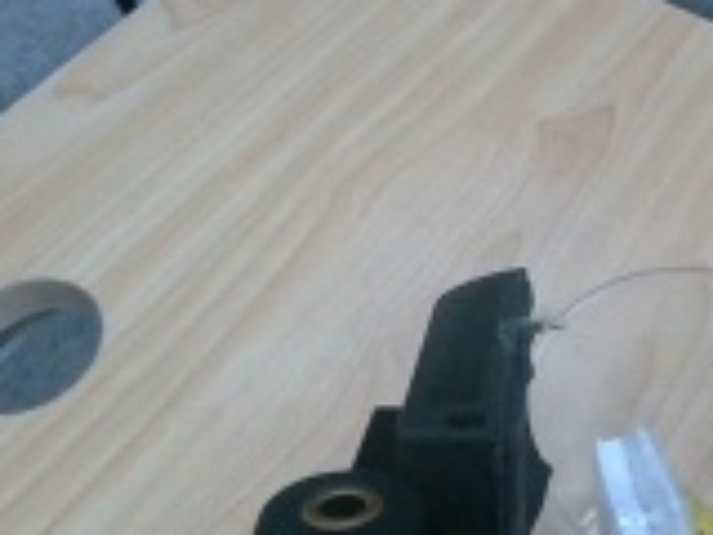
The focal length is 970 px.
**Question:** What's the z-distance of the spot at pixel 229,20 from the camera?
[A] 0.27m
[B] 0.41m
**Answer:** [B] 0.41m

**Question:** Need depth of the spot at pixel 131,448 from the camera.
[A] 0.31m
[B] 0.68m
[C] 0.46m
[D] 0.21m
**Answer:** [A] 0.31m

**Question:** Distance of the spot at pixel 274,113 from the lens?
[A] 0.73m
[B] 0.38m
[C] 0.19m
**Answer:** [B] 0.38m

